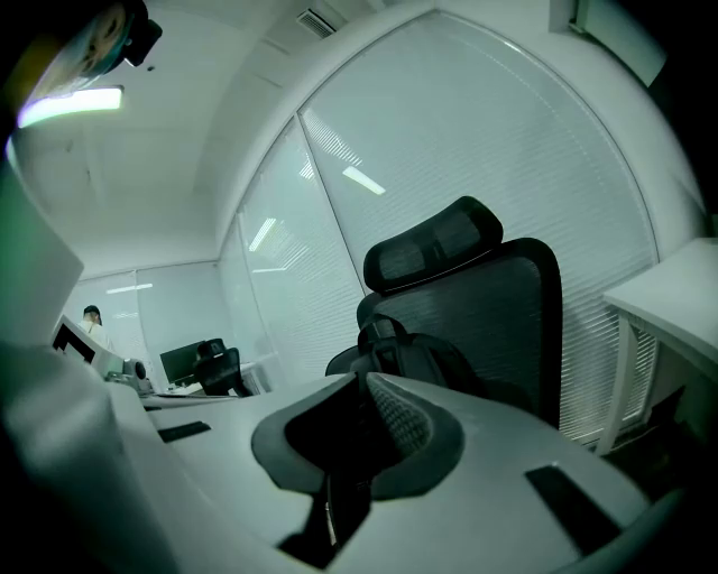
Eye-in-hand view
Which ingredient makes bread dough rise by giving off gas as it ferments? Yeast
How much depth separates the chair near (509, 297) from pixel (272, 275)? Use cm. Tell me briefly. 89.6 cm more distance.
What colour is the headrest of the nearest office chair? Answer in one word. Black
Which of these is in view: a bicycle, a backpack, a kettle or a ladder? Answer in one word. Backpack
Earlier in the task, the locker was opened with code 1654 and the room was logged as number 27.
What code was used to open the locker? The locker was opened with code 1654.
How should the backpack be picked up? Lift it by the loop handle at its top.
